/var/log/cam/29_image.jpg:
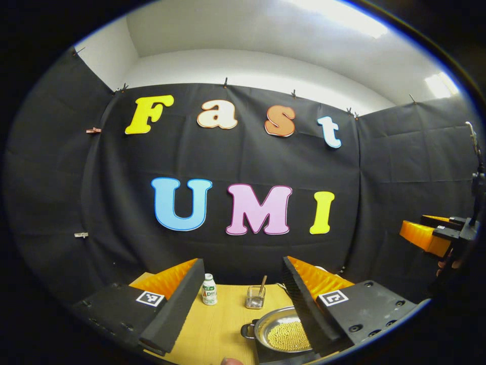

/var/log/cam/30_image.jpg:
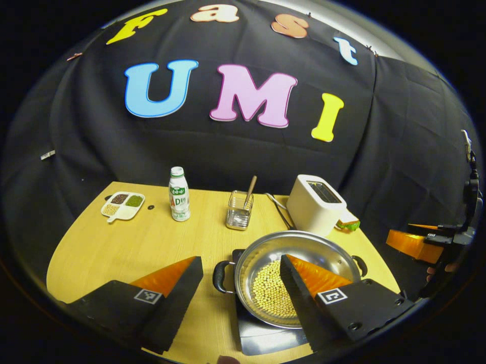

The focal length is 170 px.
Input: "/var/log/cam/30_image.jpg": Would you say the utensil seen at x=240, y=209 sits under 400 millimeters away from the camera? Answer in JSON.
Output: {"result": false}
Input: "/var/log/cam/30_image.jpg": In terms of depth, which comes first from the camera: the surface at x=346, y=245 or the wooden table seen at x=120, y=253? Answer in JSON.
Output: {"result": "wooden table seen at x=120, y=253"}
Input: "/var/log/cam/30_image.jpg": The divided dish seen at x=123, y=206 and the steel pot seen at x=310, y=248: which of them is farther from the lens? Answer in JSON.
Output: {"result": "divided dish"}
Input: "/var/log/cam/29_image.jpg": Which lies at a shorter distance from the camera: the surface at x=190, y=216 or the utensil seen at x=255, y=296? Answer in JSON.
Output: {"result": "utensil seen at x=255, y=296"}
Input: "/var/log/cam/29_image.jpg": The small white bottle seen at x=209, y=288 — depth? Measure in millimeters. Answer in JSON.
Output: {"result_mm": 490}
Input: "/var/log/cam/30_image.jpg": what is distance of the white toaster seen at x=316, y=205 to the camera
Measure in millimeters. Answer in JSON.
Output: {"result_mm": 448}
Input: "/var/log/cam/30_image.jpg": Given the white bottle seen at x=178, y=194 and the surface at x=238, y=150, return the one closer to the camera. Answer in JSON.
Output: {"result": "white bottle seen at x=178, y=194"}
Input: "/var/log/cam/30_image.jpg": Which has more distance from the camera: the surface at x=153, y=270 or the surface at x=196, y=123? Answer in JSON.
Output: {"result": "surface at x=196, y=123"}
